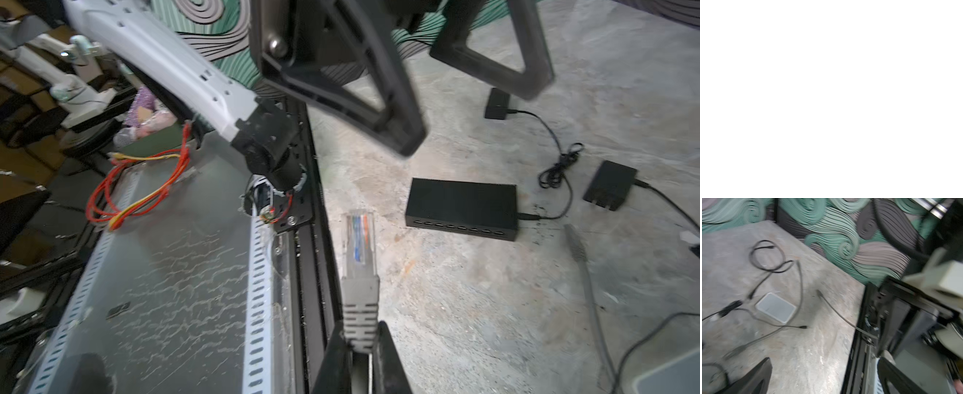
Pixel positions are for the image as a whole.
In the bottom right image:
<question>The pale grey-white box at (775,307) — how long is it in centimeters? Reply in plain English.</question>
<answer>The physical length of the pale grey-white box at (775,307) comes to roughly 11.2 cm.</answer>
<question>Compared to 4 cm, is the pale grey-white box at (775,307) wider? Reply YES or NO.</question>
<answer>YES</answer>
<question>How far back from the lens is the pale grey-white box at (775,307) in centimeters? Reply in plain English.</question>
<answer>From the viewpoint of this photo, the pale grey-white box at (775,307) is 35.3 cm away.</answer>
